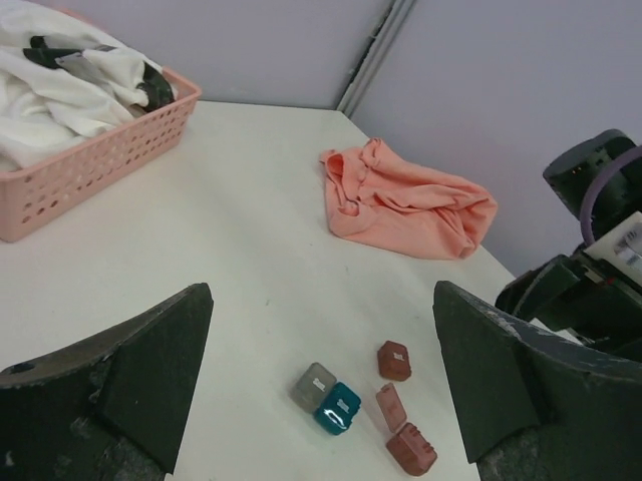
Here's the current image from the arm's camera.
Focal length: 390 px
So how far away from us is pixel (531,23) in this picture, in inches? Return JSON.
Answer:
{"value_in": 26.9}
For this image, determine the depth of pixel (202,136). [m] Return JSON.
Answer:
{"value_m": 0.580}
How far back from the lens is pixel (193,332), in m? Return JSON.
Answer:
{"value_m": 0.127}
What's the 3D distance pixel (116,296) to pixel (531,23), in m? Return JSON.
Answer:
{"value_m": 0.775}
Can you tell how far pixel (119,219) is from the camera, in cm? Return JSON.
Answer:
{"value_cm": 40.3}
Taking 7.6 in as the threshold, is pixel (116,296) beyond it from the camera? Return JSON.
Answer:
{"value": true}
